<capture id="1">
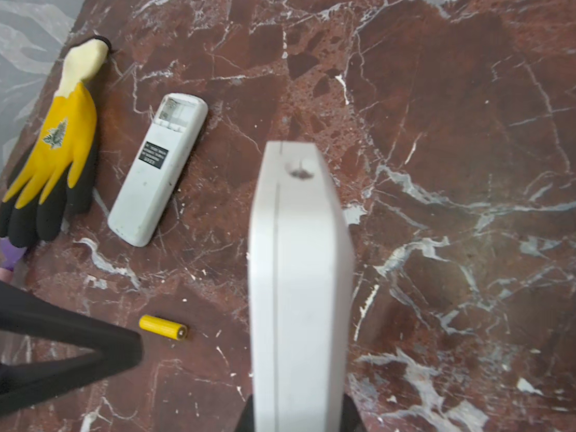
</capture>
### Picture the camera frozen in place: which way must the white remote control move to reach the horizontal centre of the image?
right

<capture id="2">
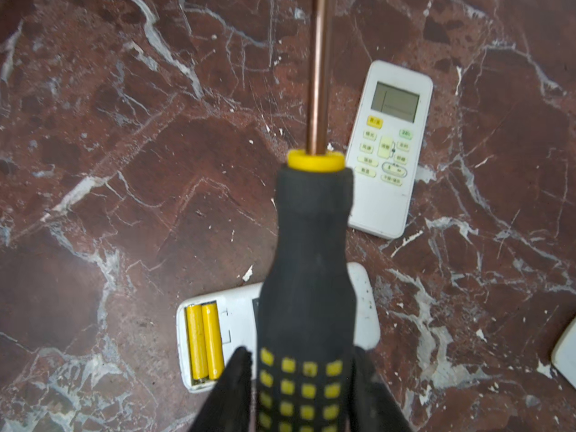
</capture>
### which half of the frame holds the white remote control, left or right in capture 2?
right

